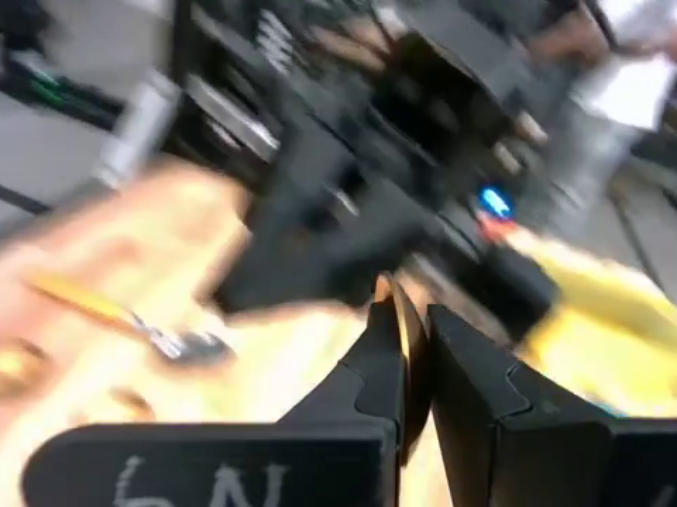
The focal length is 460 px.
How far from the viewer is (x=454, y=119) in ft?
0.57

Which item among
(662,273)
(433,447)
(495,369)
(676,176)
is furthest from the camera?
(676,176)

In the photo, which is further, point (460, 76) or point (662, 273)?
point (662, 273)

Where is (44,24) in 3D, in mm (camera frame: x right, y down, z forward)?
(-386, -303, 636)

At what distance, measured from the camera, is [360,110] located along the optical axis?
0.19m

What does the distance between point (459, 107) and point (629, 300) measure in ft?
1.70

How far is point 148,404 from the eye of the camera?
350mm

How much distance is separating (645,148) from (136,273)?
4551 mm

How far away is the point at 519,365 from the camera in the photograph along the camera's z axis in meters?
0.07

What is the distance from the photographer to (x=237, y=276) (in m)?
0.13

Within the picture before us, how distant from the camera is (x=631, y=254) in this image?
2810 millimetres

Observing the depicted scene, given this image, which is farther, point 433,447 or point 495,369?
point 433,447

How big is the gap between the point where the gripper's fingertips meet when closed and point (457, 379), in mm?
30

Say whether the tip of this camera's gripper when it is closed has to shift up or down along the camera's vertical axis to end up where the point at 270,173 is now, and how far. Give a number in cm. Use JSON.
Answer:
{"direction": "up", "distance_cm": 4.7}

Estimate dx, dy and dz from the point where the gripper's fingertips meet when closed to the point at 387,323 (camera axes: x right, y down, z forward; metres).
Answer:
(-0.010, -0.003, -0.015)

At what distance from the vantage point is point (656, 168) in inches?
152.41

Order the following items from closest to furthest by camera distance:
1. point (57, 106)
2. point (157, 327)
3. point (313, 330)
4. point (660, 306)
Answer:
point (157, 327)
point (313, 330)
point (660, 306)
point (57, 106)

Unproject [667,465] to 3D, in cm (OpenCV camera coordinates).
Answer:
(2.6, 1.7, 3.4)

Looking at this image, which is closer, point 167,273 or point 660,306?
point 167,273

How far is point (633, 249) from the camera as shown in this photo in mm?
2885

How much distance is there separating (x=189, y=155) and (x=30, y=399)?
1.287 ft

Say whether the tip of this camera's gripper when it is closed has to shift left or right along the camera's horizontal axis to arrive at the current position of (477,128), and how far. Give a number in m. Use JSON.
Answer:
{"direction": "right", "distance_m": 0.033}

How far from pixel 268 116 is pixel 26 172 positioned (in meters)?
2.10

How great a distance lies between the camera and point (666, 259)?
9.423ft

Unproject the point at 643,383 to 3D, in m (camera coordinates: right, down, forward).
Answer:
(0.342, 0.147, 0.484)

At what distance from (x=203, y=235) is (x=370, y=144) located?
385 millimetres
